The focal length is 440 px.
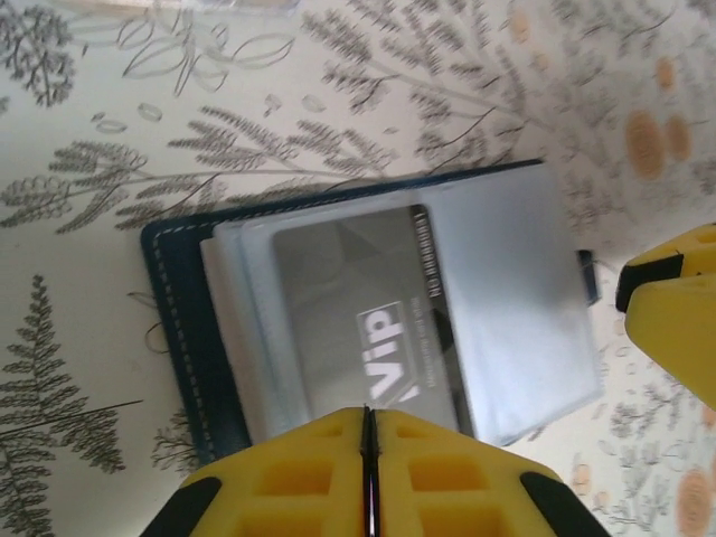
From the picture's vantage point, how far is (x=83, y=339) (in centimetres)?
10.2

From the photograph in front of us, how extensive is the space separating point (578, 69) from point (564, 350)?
0.137 metres

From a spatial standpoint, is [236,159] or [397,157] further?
[397,157]

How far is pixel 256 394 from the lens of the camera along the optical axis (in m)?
0.110

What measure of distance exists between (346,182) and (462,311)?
58 mm

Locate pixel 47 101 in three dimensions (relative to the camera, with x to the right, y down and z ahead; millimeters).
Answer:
(-74, -39, 101)

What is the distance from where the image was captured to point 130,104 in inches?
4.33

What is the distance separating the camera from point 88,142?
10.5 centimetres

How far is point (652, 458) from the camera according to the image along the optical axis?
223 millimetres

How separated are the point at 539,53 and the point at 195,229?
0.173 m

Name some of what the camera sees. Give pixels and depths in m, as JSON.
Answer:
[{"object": "card holder", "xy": [177, 324], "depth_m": 0.110}, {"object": "grey VIP card", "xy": [352, 297], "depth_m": 0.127}]

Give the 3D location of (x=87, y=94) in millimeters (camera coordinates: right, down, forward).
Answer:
(-67, -43, 105)

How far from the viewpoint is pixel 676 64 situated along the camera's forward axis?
0.264 metres

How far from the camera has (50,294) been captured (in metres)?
0.099

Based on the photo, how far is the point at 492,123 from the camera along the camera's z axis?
177 millimetres

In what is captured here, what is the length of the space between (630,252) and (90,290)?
0.238 metres

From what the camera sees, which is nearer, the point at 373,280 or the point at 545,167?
the point at 373,280
